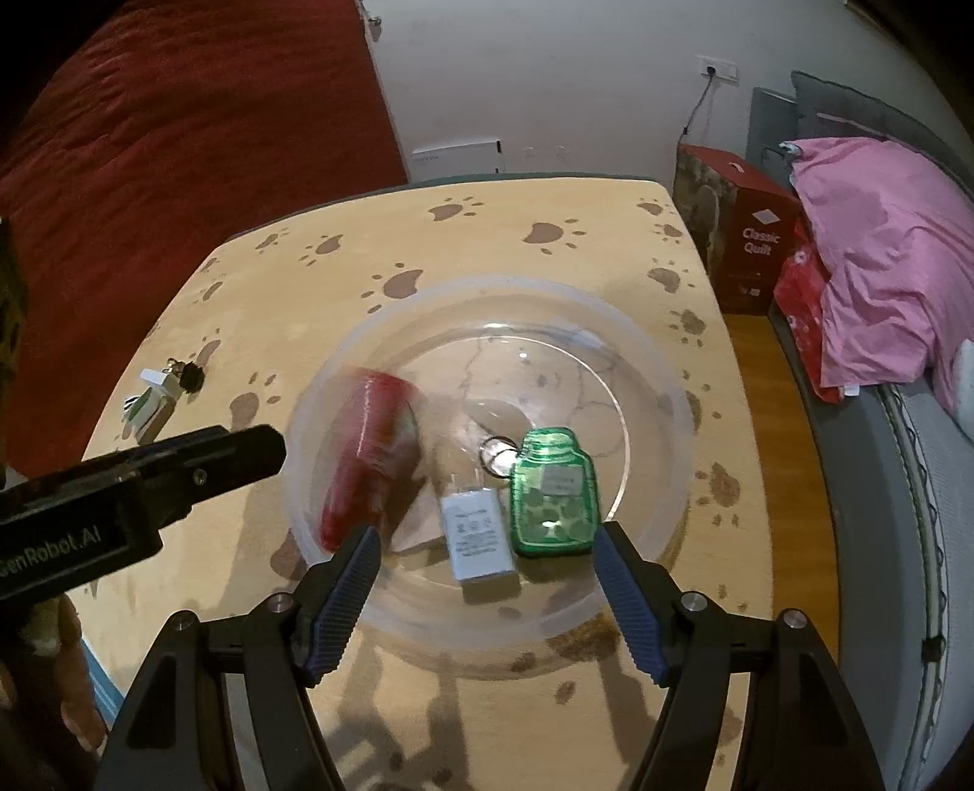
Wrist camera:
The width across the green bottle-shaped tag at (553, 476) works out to 4.1 centimeters.
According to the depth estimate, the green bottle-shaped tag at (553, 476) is 17.7 centimeters from the camera.
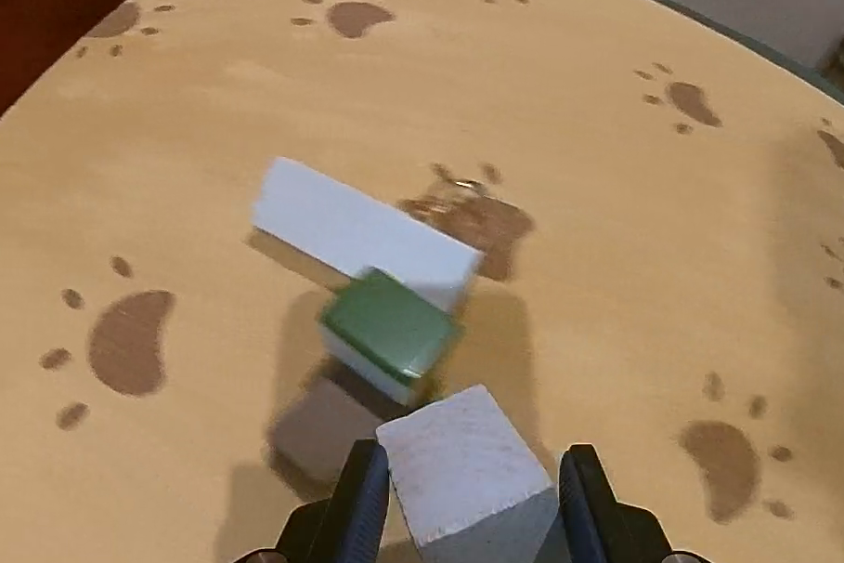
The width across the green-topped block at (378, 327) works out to 3.9 centimeters.
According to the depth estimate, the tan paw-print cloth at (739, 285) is 26.8 centimeters from the camera.
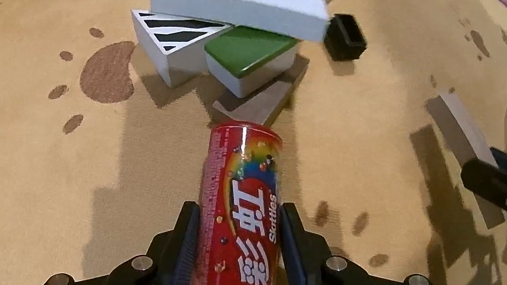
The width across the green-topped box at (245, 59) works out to 3.9 centimeters.
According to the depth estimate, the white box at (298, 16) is 12.2 centimeters from the camera.
